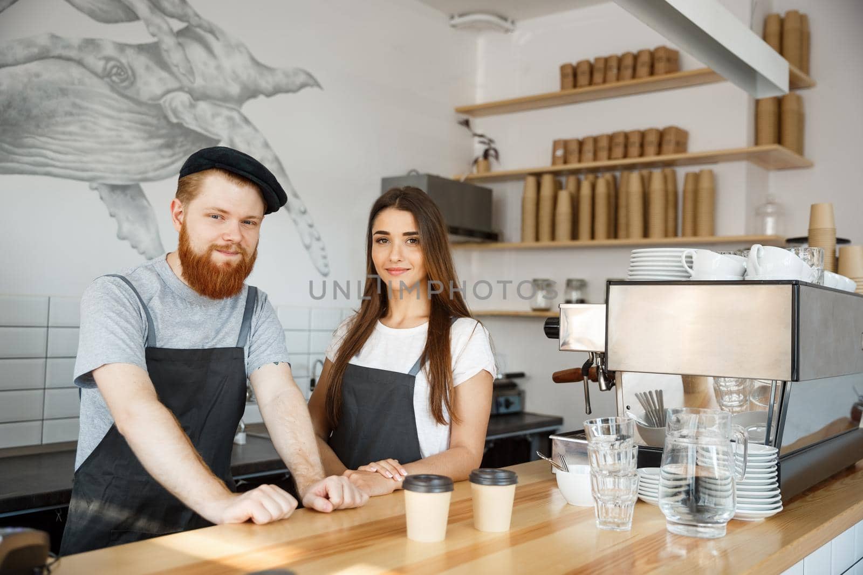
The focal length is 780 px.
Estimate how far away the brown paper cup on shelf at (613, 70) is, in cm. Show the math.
Endpoints: (613, 54), (611, 82)
Real size ~ 15.8 cm
Size in pixels = sqrt((613 - 611)**2 + (82 - 54)**2) = 28 px
Distance = focal length * real size / size in pixels = 780 * 15.8 / 28 = 440.1 cm
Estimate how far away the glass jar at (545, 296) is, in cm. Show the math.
Endpoints: (544, 278), (544, 311)
Real size ~ 19.6 cm
Size in pixels = 311 - 278 = 33 px
Distance = focal length * real size / size in pixels = 780 * 19.6 / 33 = 463.3 cm
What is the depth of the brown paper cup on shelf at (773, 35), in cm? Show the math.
Endpoints: (776, 13), (775, 51)
Real size ~ 19.8 cm
Size in pixels = sqrt((776 - 775)**2 + (51 - 13)**2) = 38 px
Distance = focal length * real size / size in pixels = 780 * 19.8 / 38 = 406.4 cm
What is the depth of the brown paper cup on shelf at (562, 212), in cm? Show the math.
Endpoints: (564, 188), (563, 241)
Real size ~ 30.2 cm
Size in pixels = sqrt((564 - 563)**2 + (241 - 188)**2) = 53 px
Distance = focal length * real size / size in pixels = 780 * 30.2 / 53 = 444.5 cm
